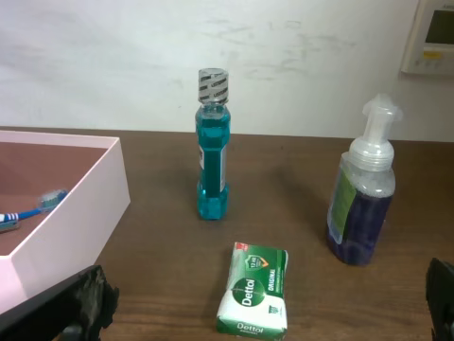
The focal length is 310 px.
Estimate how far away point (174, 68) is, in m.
0.56
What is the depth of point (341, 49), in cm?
55.8
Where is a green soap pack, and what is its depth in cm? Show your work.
Location: (252, 313)
Edge pixels: (226, 287), (283, 296)
Apparent span = sqrt((283 - 226)^2 + (296 - 287)^2) = 58 px
True span ≈ 4.9 cm
Distance from the camera = focal length * true span / apparent span = 310 * 4.9 / 58 = 26.2 cm
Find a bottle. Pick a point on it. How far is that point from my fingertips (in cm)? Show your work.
Where the fingertips would meet: at (253, 282), depth ≈ 9.5 cm
Bottle: at (365, 186), depth ≈ 29.5 cm
Ahead = object depth - fingertip depth = 29.5 - 9.5 = 20.0 cm
Right of the fingertips ≈ 10.7 cm
Down from the fingertips ≈ -1.9 cm
Distance = sqrt(ahead^2 + right^2 + down^2) = sqrt(20.0^2 + 10.7^2 + (-1.9)^2) = 22.8 cm
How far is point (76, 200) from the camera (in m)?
0.27
